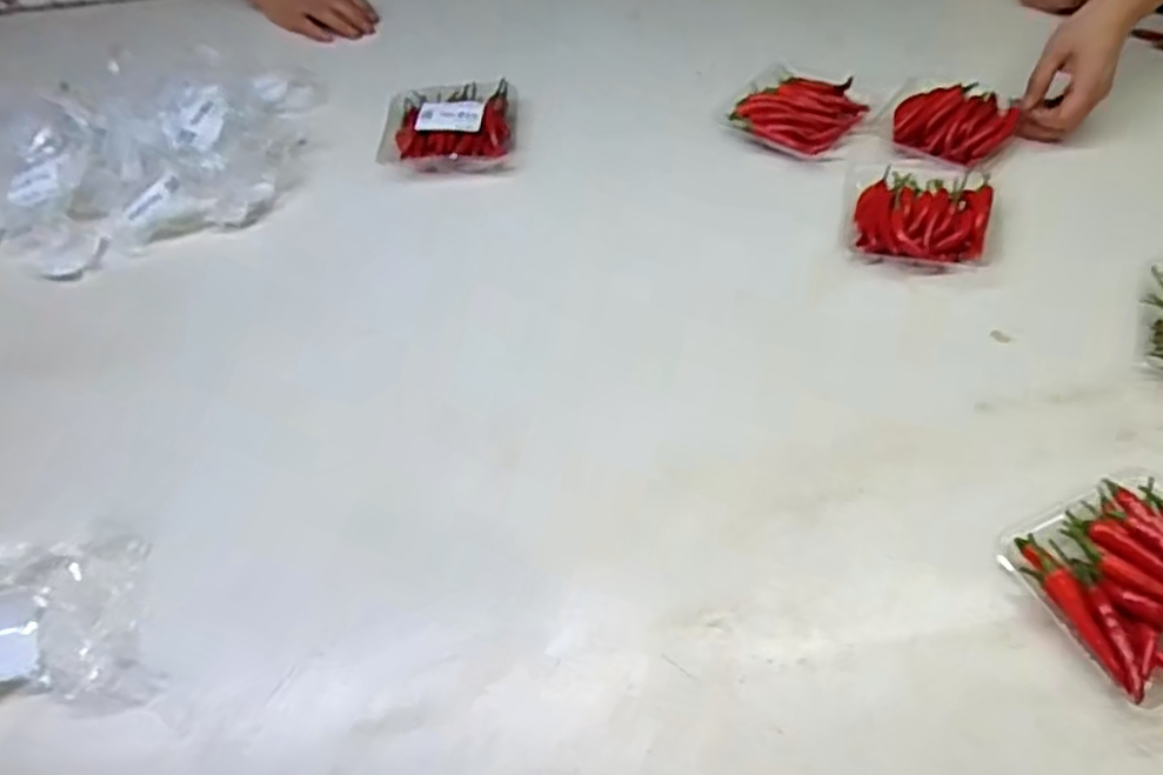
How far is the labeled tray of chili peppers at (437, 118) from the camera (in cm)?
78.9
